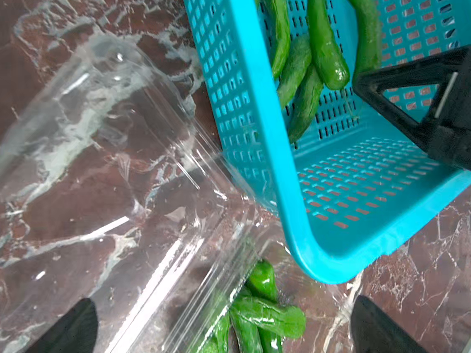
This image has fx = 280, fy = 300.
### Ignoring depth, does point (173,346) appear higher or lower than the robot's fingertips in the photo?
In the photo, point (173,346) appears lower than the robot's fingertips.

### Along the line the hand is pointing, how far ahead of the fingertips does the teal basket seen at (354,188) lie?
Around 4.2 inches forward.

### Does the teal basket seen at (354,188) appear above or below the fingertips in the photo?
The teal basket seen at (354,188) appears above the fingertips in the photo.

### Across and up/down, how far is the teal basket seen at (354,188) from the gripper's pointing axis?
The in-plane displacement from the gripper axis to the teal basket seen at (354,188) amounts to 3.8 inches to the right and 1.0 inches down.

